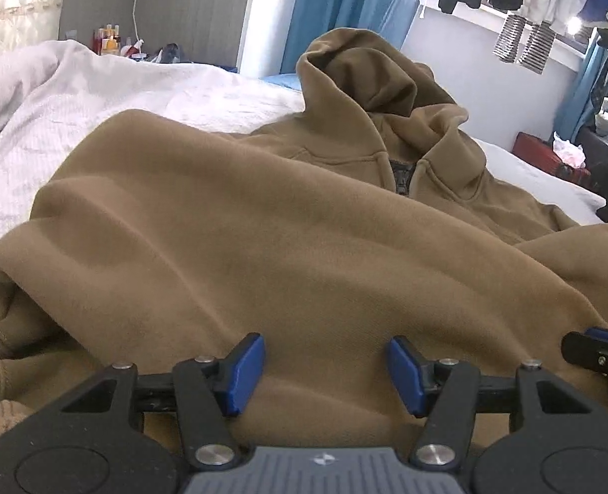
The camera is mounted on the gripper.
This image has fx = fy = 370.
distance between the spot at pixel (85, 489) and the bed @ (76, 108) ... 529 millimetres
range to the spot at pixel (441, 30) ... 1670 millimetres
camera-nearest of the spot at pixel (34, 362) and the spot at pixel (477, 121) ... The spot at pixel (34, 362)
